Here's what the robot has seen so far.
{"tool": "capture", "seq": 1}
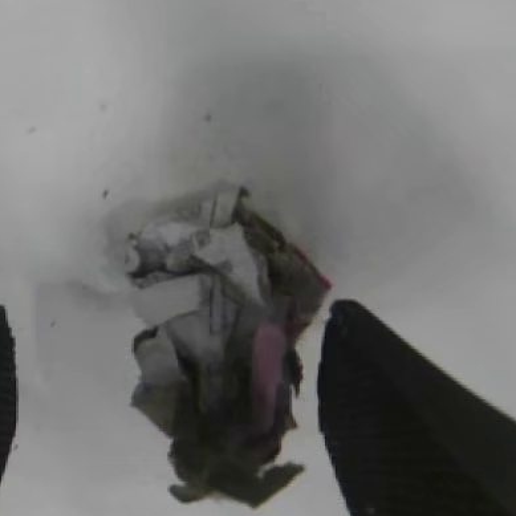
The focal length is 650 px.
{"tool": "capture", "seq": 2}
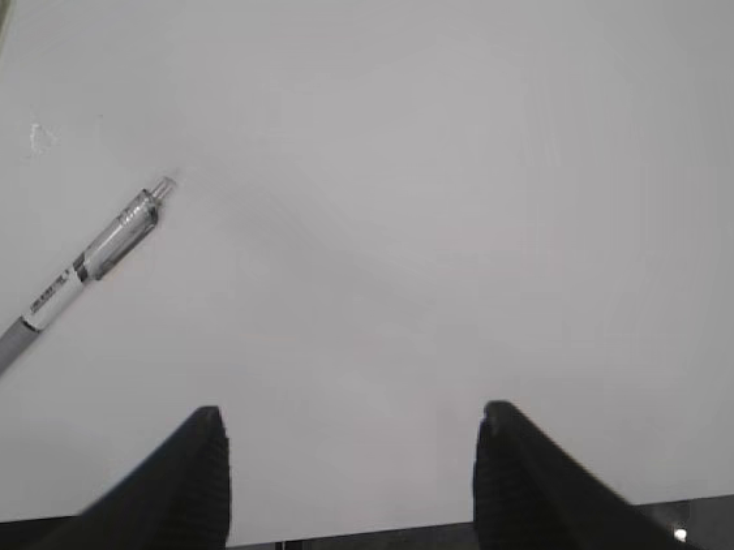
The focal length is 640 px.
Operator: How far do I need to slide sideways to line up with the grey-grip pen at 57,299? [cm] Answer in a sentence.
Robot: Laterally, the grey-grip pen at 57,299 lies away from the gripper tips by 13.6 centimeters to the left.
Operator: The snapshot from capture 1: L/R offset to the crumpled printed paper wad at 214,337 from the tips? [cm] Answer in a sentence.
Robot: The off-center distance of the crumpled printed paper wad at 214,337 from the gripper centerline is 0.8 centimeters to the right.
